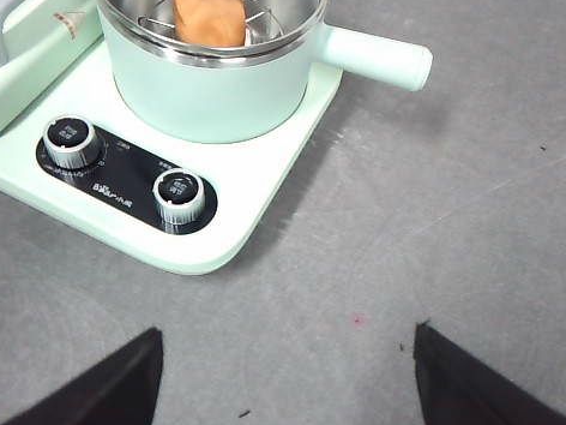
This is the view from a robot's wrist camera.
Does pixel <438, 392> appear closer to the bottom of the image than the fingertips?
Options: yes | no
yes

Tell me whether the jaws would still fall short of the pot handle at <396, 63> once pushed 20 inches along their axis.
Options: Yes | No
No

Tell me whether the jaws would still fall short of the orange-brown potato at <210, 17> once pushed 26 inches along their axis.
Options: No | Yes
No

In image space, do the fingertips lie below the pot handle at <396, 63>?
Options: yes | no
yes

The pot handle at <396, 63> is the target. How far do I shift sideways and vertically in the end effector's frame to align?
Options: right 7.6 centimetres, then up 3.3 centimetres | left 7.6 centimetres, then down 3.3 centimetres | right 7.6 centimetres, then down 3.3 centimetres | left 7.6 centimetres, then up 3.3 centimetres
right 7.6 centimetres, then up 3.3 centimetres

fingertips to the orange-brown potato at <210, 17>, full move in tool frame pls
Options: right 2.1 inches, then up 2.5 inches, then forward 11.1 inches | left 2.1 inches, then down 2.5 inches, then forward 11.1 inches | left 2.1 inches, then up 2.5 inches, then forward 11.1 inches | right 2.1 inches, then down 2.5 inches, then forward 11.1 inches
left 2.1 inches, then up 2.5 inches, then forward 11.1 inches

